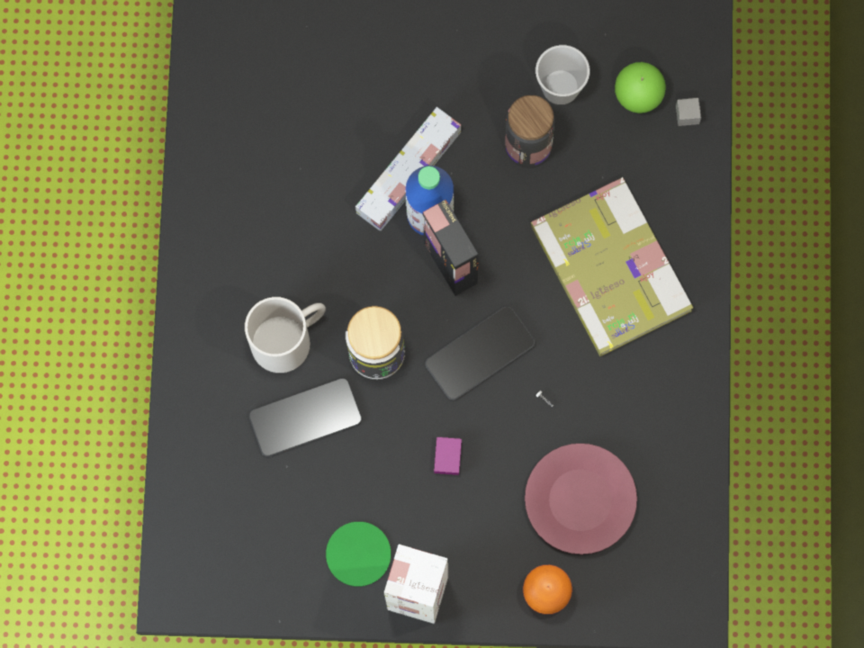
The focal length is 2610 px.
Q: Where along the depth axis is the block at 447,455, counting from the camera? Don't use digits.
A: three hundred eighty-one centimetres
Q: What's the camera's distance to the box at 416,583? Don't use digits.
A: three hundred fifty-nine centimetres
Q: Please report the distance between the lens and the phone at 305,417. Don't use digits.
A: three hundred eighty-four centimetres
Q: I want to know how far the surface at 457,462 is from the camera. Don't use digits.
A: three hundred eighty-one centimetres
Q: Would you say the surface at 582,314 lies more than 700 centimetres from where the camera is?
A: no
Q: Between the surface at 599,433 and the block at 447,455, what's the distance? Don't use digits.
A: twenty-three centimetres
